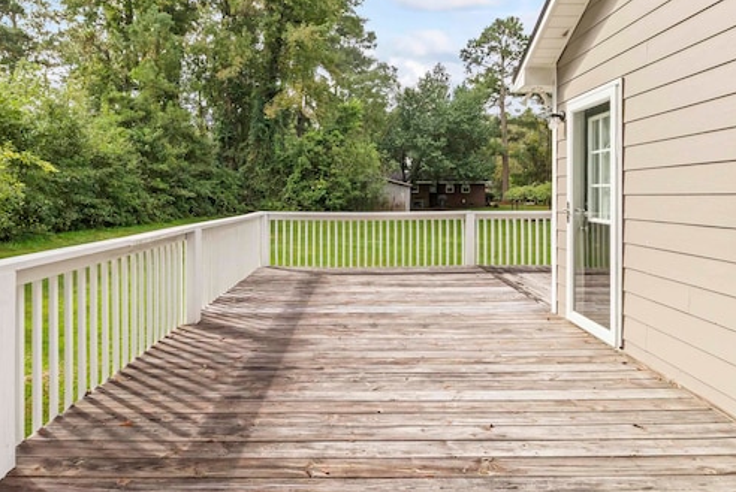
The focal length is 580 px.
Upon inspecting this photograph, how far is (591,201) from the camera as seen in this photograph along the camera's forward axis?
4517mm

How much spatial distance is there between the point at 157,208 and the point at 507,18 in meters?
21.6

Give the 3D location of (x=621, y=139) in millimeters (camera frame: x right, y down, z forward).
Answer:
(1733, -726, 3891)

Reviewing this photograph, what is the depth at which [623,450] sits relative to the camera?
7.59ft

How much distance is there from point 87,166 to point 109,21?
7805 mm

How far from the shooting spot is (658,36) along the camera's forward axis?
11.1 ft

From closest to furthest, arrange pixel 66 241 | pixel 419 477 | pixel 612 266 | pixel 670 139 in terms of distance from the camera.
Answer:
pixel 419 477
pixel 670 139
pixel 612 266
pixel 66 241

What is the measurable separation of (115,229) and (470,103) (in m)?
21.4

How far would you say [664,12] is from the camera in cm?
331

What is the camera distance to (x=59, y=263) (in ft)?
8.39

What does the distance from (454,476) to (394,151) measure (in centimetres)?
3039

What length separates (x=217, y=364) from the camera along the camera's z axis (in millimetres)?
3599

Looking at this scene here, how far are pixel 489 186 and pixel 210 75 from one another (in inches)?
870

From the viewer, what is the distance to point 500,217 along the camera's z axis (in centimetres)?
827

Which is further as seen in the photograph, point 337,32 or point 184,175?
point 337,32

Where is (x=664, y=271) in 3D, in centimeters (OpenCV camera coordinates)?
(175, 15, 337)

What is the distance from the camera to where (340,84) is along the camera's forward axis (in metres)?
21.5

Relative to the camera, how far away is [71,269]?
8.79 feet

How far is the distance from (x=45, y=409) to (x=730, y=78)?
3.99 meters

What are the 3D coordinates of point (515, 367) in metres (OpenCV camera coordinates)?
(0.90, 0.74, 3.51)

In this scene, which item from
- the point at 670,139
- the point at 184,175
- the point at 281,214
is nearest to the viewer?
the point at 670,139

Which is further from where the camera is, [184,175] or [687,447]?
[184,175]

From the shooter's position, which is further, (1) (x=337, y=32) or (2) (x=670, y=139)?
(1) (x=337, y=32)
